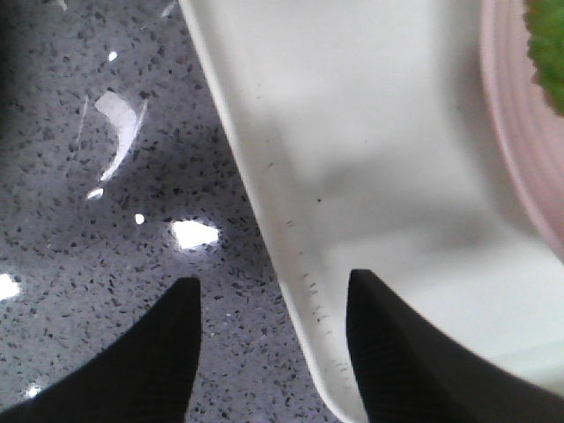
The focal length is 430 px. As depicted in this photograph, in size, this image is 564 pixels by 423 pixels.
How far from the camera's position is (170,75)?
14.3 cm

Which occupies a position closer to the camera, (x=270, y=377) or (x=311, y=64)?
(x=311, y=64)

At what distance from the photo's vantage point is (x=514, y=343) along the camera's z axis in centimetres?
15.1

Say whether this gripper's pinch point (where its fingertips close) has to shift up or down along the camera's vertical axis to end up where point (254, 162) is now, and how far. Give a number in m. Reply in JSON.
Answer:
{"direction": "up", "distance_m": 0.040}

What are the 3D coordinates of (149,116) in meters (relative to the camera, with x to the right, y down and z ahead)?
(-0.040, -0.026, 0.146)

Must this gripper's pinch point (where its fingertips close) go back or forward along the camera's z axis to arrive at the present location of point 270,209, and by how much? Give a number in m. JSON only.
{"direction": "forward", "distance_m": 0.024}

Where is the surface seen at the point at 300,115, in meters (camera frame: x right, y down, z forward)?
(0.010, -0.025, 0.141)

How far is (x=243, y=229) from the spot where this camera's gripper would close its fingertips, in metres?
0.038

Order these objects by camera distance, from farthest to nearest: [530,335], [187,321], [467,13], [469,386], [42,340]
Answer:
1. [42,340]
2. [530,335]
3. [467,13]
4. [187,321]
5. [469,386]

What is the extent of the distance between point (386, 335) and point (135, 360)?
0.049m

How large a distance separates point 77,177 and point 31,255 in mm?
36

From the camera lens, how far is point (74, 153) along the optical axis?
15.1 centimetres

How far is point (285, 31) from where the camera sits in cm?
13.5

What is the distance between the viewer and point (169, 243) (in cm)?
15.6

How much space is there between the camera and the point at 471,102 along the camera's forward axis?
0.444ft

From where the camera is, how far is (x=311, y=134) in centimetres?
14.2

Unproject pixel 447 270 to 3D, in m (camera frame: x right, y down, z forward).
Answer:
(0.059, 0.026, 0.148)

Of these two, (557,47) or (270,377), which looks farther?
(270,377)

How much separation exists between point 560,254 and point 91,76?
149 millimetres

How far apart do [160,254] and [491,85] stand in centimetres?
11.6

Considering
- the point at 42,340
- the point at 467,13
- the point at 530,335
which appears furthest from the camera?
the point at 42,340

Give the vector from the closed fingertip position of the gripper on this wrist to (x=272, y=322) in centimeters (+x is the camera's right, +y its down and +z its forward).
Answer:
(0.1, 1.7, 3.9)

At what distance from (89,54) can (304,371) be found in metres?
0.133

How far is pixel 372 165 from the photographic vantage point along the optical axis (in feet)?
0.467

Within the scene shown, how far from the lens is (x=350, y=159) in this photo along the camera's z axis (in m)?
0.143

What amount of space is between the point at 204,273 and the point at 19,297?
0.072 meters

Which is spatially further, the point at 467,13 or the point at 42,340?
the point at 42,340
